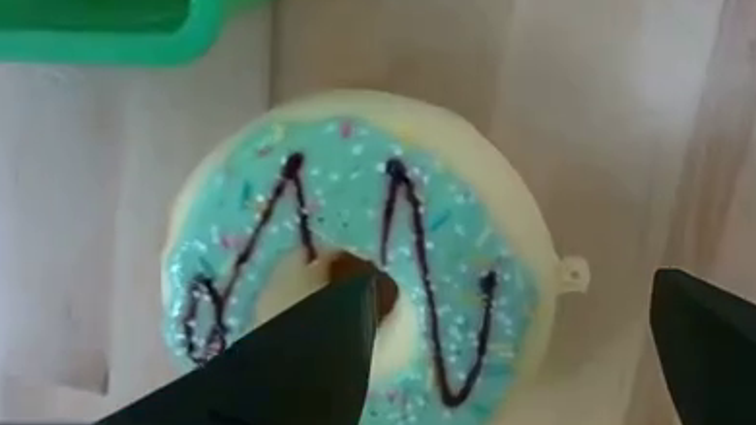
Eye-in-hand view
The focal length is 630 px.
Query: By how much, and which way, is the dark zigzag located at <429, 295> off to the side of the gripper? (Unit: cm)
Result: 1.6 centimetres left
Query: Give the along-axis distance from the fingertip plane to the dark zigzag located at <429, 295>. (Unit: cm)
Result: 0.9 centimetres
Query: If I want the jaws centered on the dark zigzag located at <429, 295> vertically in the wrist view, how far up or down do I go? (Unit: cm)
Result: 0.6 centimetres down
